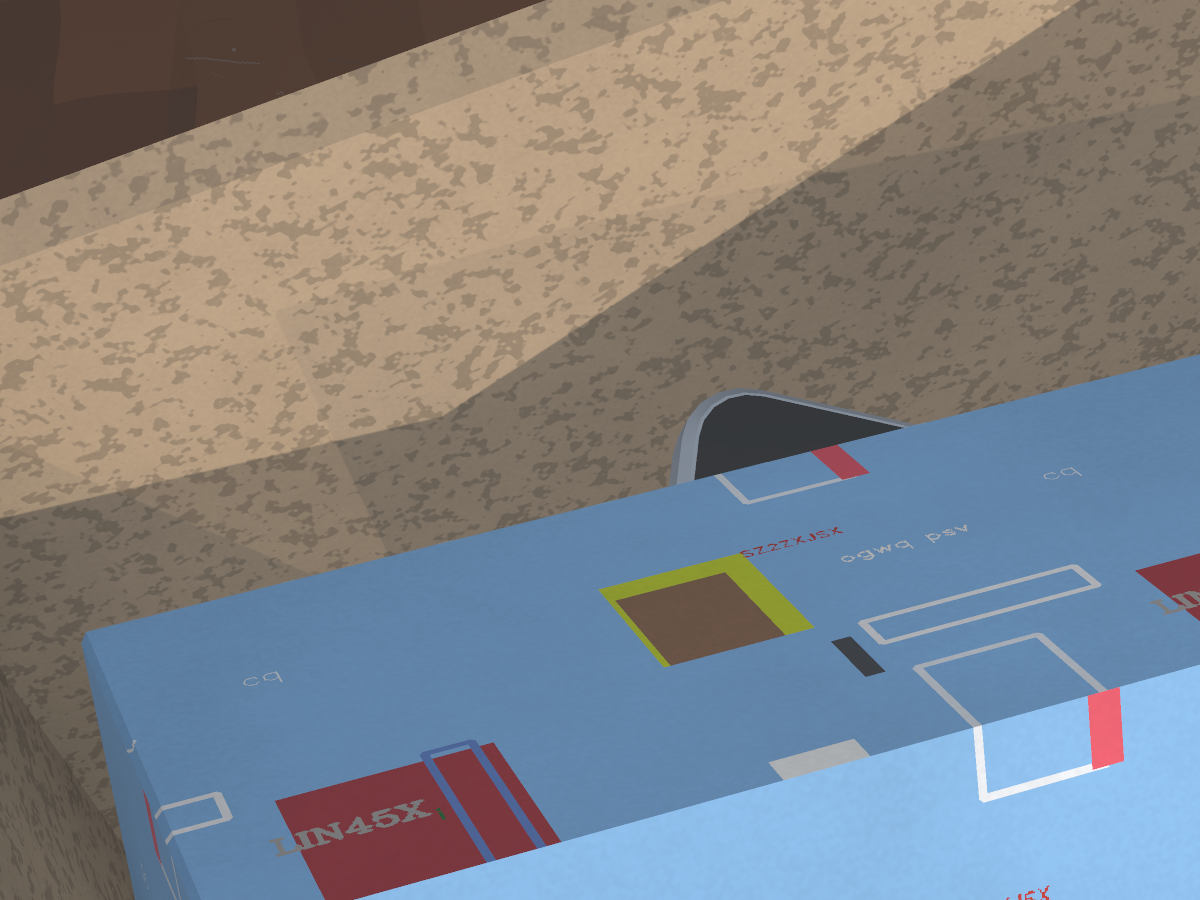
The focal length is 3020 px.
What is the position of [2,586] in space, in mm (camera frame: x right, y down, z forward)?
(-86, 20, 434)

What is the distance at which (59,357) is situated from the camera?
39.9 centimetres

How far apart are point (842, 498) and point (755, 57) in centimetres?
8.2

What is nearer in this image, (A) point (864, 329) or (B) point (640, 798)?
(B) point (640, 798)

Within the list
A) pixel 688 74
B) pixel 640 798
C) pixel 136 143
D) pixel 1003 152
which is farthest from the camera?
pixel 136 143

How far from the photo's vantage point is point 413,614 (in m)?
0.322

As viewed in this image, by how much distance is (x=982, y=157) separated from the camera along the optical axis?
0.426m

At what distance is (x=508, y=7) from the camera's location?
621 mm

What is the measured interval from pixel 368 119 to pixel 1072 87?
0.102 m

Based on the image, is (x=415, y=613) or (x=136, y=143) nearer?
(x=415, y=613)

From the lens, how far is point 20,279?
15.14 inches

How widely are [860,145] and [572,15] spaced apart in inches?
1.98

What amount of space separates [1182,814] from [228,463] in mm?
175

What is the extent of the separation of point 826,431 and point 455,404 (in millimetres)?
56

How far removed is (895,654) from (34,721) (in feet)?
0.655

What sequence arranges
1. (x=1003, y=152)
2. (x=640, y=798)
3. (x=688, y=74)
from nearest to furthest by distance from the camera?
1. (x=640, y=798)
2. (x=688, y=74)
3. (x=1003, y=152)

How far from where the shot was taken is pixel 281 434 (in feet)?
1.398

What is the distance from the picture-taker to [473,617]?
1.048ft

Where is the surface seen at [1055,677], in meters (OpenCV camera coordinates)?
(0.044, 0.022, 0.291)

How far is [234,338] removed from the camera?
407 millimetres

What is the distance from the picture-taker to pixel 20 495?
0.419m

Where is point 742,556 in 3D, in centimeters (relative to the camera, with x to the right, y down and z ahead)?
(1.5, 1.1, 32.5)
